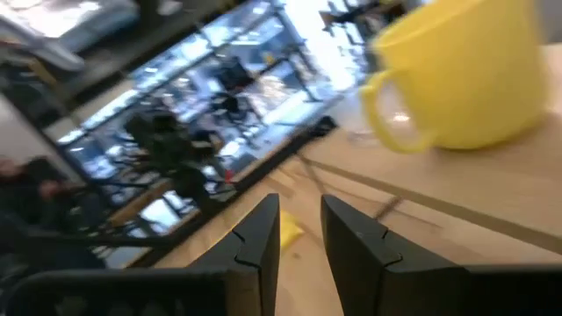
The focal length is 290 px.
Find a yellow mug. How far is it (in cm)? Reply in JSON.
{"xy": [464, 79], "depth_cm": 15.6}
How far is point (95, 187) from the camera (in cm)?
215.7
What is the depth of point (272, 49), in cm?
460.5
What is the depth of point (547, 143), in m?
0.161
